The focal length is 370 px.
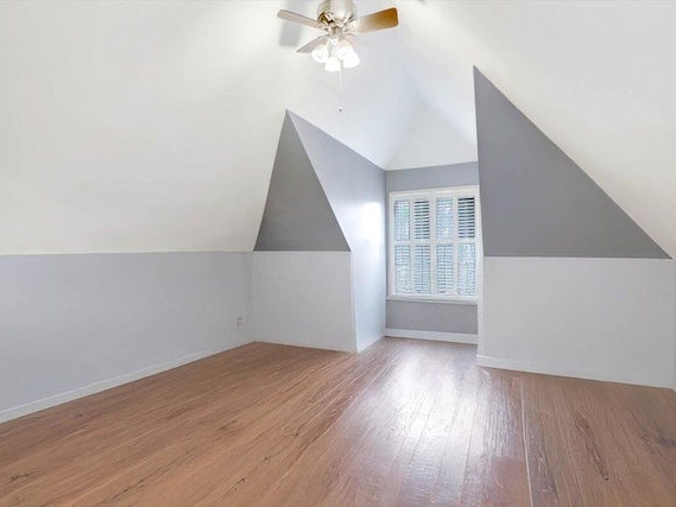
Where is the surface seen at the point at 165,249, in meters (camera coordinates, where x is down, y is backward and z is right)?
(-0.04, -3.94, -1.86)

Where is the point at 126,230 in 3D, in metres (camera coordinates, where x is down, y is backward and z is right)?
(-0.21, -3.32, -1.93)

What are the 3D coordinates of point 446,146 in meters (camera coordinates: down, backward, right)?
(-1.44, -5.03, 1.45)

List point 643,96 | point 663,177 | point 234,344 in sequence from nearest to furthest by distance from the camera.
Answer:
point 643,96 < point 663,177 < point 234,344

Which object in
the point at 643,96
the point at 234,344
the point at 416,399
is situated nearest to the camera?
the point at 643,96

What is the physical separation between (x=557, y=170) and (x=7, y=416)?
184 inches

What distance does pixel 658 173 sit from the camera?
7.17ft

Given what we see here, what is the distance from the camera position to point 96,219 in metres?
2.98

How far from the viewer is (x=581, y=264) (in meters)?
3.65

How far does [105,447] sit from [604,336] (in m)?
4.23

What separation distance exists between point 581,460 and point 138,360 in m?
3.71

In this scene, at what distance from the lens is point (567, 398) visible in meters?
3.15

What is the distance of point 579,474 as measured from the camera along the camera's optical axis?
2.09 meters

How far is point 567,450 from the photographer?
2.32 metres

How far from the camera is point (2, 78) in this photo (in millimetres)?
1841

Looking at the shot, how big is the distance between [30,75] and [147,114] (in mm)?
702

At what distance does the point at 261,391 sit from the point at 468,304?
2991 mm

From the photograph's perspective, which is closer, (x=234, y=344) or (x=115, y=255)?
(x=115, y=255)

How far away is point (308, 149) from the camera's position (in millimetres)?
3729

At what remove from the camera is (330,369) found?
154 inches

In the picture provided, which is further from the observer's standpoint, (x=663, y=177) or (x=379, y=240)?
(x=379, y=240)

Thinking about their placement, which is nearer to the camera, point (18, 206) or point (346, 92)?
point (18, 206)

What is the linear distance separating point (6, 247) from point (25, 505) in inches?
70.3
